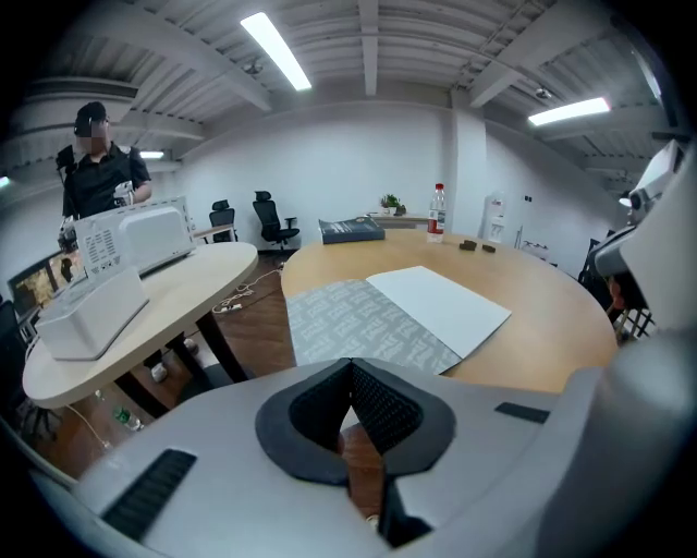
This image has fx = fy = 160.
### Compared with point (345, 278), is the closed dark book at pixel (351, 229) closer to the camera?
no

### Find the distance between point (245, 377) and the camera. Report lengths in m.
0.671 m

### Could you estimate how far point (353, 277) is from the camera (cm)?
32.9 cm

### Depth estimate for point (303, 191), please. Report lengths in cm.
261.9 cm

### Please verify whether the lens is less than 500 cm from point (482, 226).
yes

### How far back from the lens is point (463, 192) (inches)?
84.7 in

